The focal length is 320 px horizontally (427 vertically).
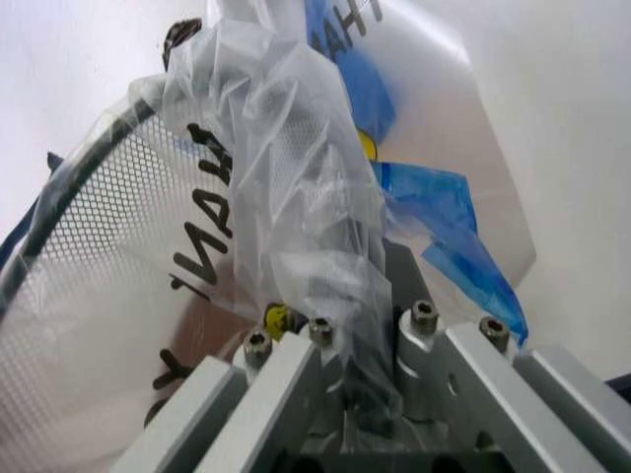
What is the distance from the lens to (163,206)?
0.18m

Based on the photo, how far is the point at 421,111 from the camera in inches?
11.19

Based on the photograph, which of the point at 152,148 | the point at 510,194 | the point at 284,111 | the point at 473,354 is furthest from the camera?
the point at 510,194

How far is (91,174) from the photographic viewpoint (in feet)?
0.56

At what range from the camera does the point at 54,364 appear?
16.8cm

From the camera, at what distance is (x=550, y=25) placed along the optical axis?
0.921 feet

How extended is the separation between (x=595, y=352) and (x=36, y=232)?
0.51 m

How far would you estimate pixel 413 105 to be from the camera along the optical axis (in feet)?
0.94

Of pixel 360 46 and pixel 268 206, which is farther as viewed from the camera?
pixel 360 46

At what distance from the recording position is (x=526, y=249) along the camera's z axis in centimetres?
27.9

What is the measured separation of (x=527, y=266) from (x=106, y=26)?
1.590 feet

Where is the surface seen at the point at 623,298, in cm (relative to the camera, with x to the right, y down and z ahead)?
(32.9, 4.7, 33.3)

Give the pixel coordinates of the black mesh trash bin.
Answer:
(109, 198)

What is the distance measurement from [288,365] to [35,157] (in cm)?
53.3

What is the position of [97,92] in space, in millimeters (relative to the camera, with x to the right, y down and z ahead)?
(-265, -135, 390)

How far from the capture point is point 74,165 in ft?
0.55

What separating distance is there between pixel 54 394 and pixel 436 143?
0.995 feet

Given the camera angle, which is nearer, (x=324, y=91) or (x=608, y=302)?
(x=324, y=91)
